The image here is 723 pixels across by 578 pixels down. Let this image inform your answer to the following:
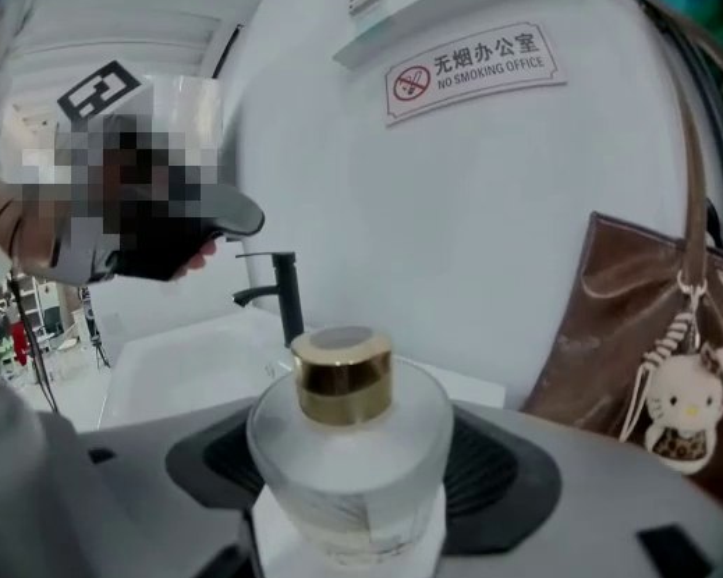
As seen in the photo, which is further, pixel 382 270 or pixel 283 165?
pixel 283 165

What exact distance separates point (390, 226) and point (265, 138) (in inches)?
21.09

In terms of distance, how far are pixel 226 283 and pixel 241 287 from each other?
0.053 m

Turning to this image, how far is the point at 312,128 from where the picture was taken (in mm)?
395

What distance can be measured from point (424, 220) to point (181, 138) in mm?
824

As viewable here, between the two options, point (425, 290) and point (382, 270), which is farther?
point (382, 270)

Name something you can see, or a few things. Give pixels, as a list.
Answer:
- gold cap [344,421]

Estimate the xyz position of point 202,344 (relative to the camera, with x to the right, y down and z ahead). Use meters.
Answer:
(-0.390, 0.135, 0.429)

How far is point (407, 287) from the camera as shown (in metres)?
0.311

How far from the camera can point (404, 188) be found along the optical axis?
0.290m

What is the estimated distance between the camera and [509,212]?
0.673 ft

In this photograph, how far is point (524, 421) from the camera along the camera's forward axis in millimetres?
64

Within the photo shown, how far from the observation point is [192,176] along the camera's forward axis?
0.104m

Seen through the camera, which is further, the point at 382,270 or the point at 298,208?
the point at 298,208

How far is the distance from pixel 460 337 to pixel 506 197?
18.2 centimetres

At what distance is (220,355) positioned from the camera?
0.416 m

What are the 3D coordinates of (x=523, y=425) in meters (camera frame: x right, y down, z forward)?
(0.064, 0.053, 0.062)

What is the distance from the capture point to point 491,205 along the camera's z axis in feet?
0.714
